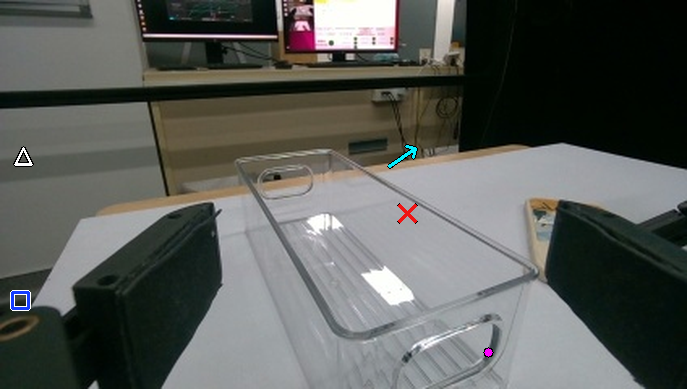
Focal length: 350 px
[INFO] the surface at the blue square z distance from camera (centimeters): 122.8
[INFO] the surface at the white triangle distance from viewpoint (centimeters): 115.4
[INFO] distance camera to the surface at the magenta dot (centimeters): 15.9
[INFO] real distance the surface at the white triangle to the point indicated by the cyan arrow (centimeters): 162.5
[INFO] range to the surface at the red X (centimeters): 24.2
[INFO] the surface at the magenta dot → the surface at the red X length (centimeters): 10.4
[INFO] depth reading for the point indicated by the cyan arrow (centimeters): 188.1
